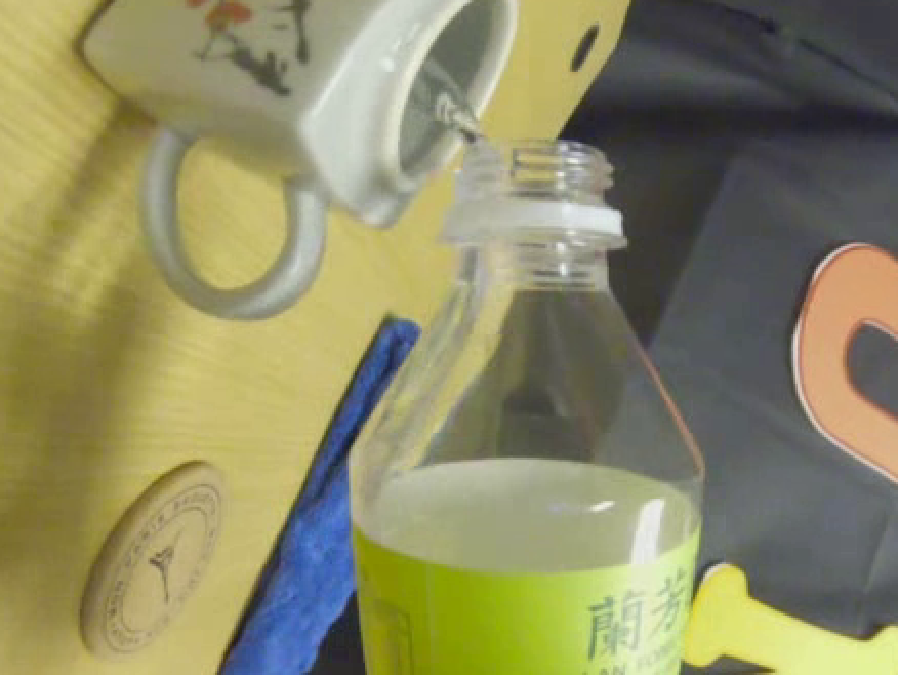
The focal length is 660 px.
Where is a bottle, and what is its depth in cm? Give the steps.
Location: (523, 464)
Edges: (355, 547), (696, 547)
Size in pixels = 696 - 355 = 341 px
Physical size ~ 5.3 cm
Depth = focal length * physical size / size in pixels = 660 * 5.3 / 341 = 10.3 cm
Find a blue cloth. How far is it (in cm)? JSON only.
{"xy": [306, 593], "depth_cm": 42.7}
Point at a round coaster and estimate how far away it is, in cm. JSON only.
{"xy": [150, 567], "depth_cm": 22.5}
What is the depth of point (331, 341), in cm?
33.0
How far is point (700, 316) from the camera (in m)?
0.682
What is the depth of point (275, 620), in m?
0.401
